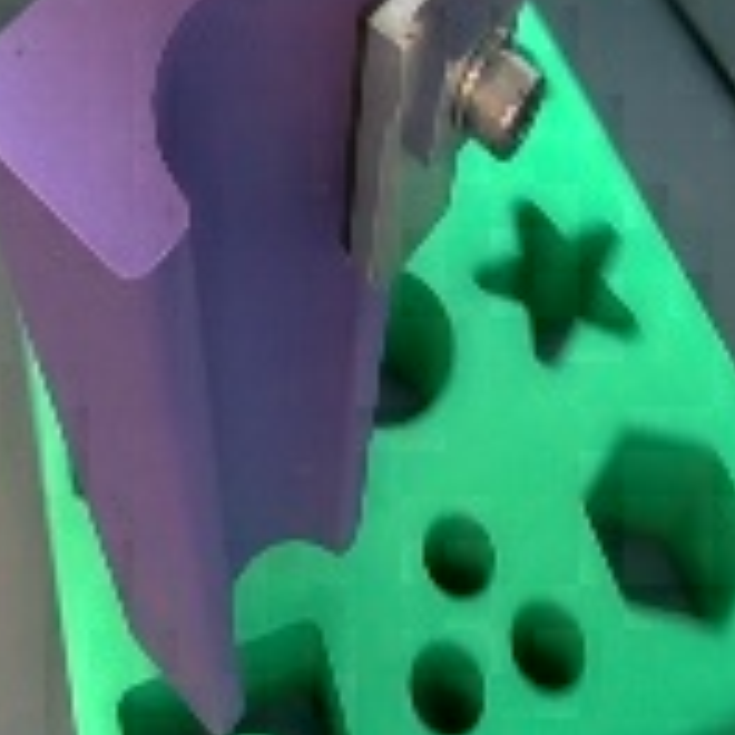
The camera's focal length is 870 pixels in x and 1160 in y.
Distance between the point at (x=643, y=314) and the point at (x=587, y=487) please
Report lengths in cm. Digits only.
5.7
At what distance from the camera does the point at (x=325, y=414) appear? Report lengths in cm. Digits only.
18.8
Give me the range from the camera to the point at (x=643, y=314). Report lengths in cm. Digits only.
31.3
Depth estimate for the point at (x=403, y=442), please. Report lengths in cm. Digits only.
28.7
